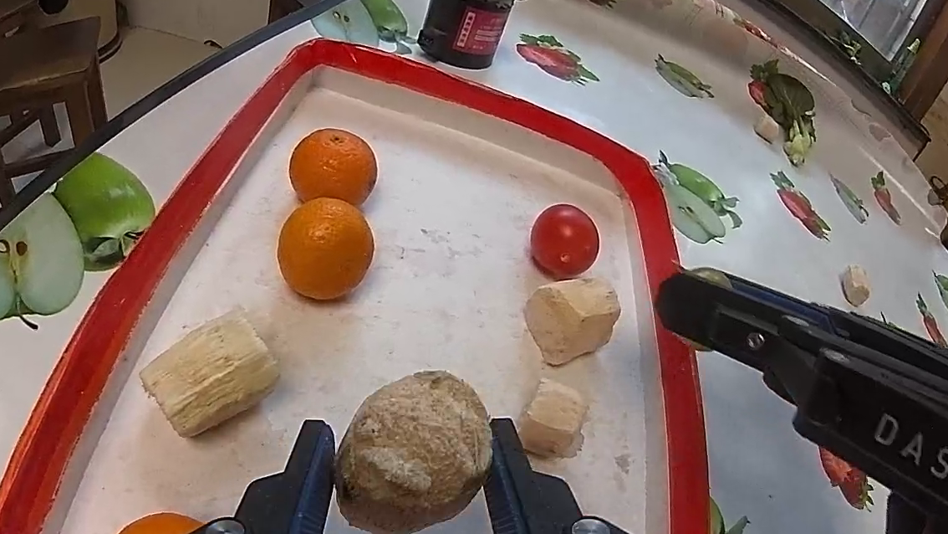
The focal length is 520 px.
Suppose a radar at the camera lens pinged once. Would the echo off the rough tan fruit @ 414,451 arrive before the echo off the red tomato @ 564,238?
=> yes
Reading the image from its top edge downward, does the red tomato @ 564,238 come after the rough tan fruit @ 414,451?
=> no
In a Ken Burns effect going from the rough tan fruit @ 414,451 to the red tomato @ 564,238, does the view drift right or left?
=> right
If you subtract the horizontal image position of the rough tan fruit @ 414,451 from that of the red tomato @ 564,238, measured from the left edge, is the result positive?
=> yes
